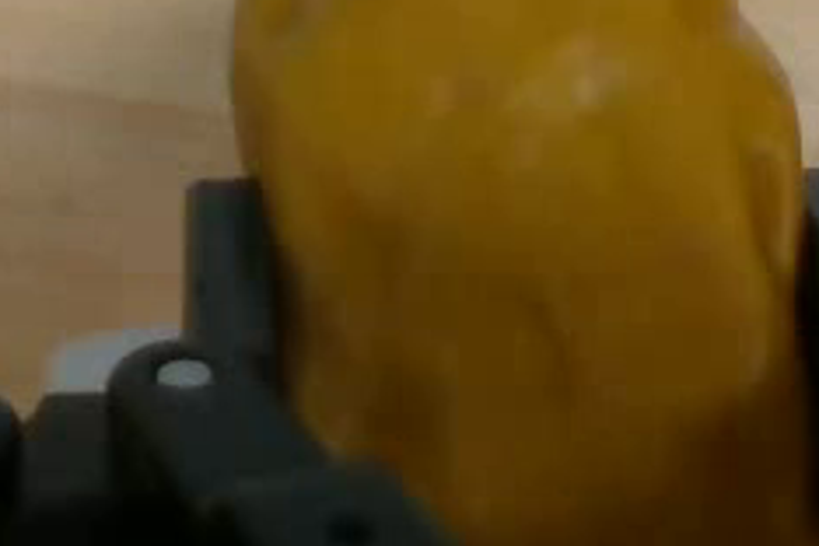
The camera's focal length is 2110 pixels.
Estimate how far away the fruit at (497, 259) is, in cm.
17.5
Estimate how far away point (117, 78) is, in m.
0.313
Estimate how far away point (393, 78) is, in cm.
17.8
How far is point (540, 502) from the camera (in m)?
0.170
